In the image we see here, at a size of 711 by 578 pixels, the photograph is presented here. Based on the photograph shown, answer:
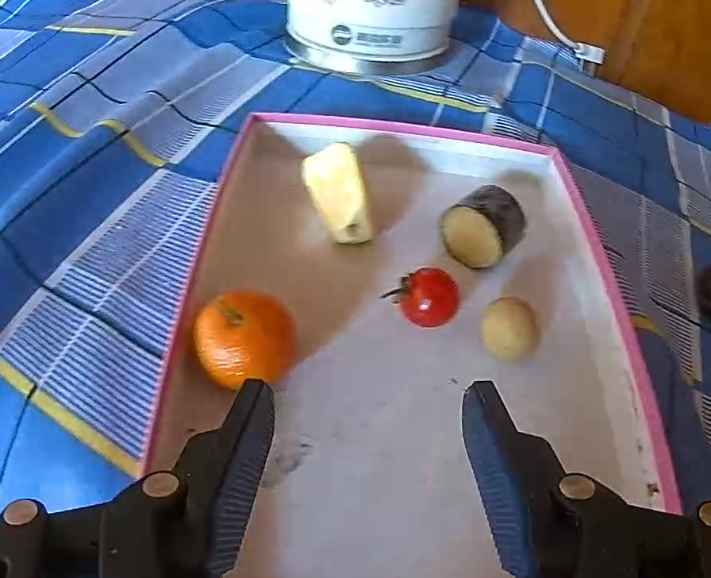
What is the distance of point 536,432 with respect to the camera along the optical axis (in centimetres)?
18.8

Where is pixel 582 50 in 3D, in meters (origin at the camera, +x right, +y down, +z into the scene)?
(0.238, -0.247, 0.426)

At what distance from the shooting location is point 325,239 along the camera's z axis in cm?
24.4

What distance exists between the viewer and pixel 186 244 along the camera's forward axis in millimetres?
237

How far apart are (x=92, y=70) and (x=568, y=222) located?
0.364 metres

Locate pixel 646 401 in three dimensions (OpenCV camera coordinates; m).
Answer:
(0.119, 0.048, 0.171)

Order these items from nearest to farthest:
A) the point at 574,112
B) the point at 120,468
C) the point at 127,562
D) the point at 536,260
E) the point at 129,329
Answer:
the point at 127,562 → the point at 120,468 → the point at 129,329 → the point at 536,260 → the point at 574,112

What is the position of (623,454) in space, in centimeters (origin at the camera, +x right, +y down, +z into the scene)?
(11.4, 7.3, 17.8)

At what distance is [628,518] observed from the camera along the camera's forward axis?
0.215 feet

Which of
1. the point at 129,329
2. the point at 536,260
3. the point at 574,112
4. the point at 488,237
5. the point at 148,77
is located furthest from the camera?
the point at 574,112

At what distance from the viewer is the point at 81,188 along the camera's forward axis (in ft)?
0.790

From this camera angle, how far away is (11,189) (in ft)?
0.822

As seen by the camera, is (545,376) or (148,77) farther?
(148,77)

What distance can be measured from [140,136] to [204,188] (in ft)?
0.220

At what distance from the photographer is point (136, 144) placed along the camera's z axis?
276 millimetres

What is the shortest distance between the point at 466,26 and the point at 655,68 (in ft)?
0.736

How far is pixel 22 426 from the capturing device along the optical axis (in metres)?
0.166

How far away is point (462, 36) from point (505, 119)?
0.194m

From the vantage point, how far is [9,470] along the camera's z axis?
15.7 centimetres

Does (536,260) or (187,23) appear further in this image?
(187,23)

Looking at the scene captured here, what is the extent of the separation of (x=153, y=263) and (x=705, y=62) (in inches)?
22.56

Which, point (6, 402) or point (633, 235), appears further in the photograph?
point (633, 235)

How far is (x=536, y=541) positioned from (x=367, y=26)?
0.366m
